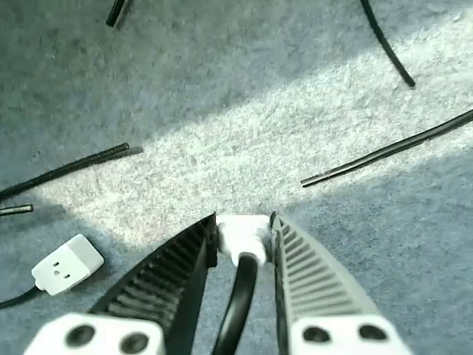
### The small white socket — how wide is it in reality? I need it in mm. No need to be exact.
29 mm

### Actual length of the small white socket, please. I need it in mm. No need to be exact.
50 mm

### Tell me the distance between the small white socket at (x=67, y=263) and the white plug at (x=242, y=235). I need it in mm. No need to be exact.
169 mm

